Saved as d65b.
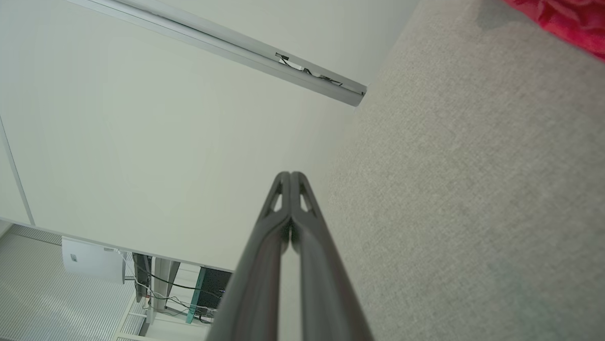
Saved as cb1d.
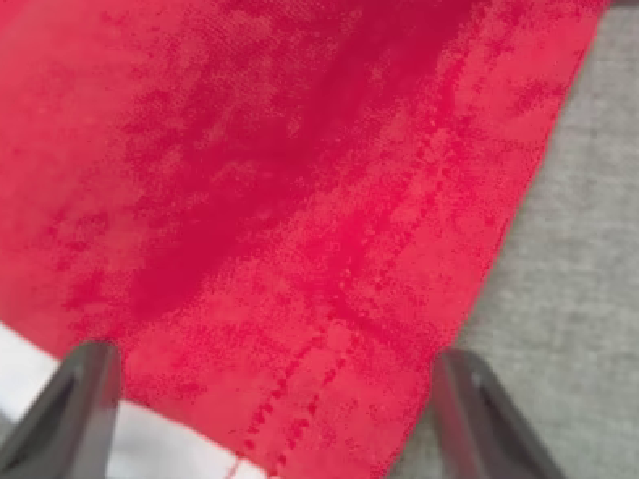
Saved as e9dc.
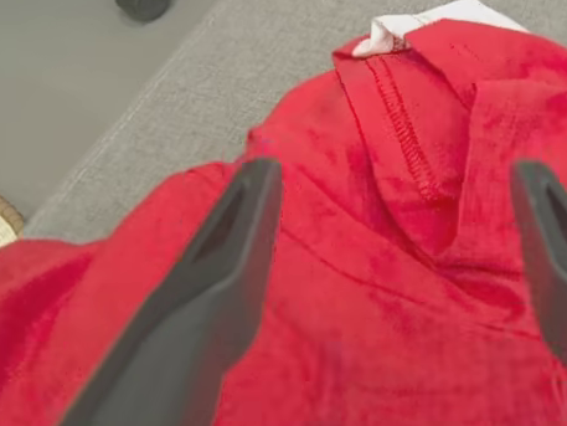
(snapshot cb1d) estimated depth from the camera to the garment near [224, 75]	0.12 m
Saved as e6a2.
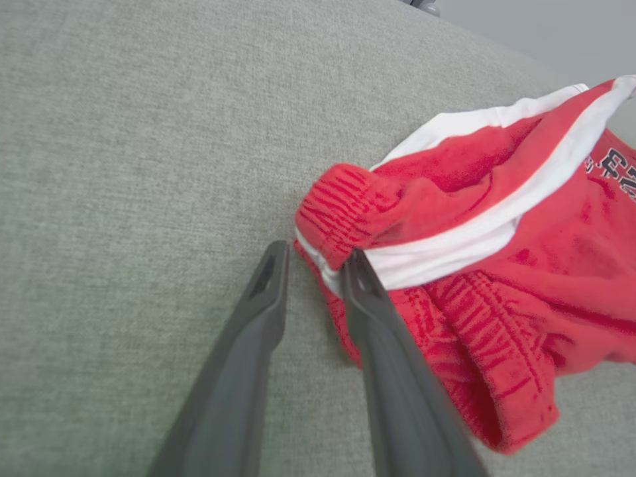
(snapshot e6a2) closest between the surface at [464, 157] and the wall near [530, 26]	The surface at [464, 157]
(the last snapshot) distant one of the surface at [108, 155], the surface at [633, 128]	The surface at [633, 128]
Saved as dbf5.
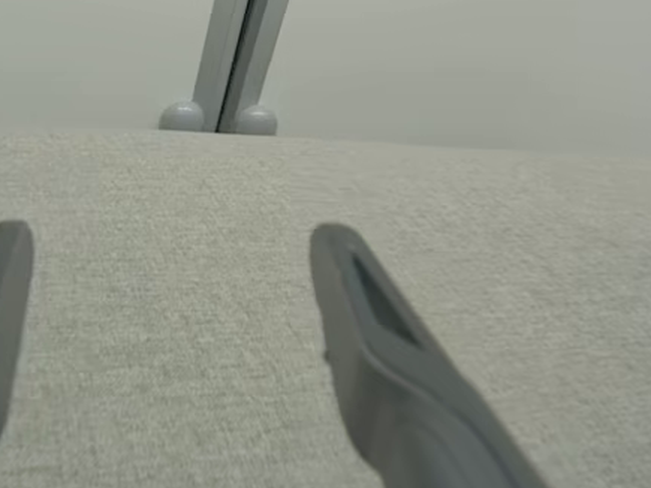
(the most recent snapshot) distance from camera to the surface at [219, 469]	0.17 m
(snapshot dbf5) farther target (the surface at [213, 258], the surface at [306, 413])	The surface at [213, 258]
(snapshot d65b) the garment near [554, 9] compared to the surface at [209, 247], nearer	The garment near [554, 9]
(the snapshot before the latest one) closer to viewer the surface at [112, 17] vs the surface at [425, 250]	The surface at [425, 250]
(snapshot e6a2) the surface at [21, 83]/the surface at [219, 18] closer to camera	The surface at [21, 83]
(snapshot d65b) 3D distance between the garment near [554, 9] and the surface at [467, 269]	0.16 m
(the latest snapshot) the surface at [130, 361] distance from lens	0.19 m
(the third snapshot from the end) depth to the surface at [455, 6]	0.25 m
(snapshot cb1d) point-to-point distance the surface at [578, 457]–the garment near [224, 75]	0.07 m
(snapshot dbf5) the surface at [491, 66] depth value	0.72 m
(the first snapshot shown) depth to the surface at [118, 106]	0.68 m
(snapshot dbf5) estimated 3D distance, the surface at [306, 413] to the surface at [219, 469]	0.03 m
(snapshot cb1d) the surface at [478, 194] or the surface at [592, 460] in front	The surface at [592, 460]
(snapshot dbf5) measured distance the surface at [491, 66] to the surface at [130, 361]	0.60 m
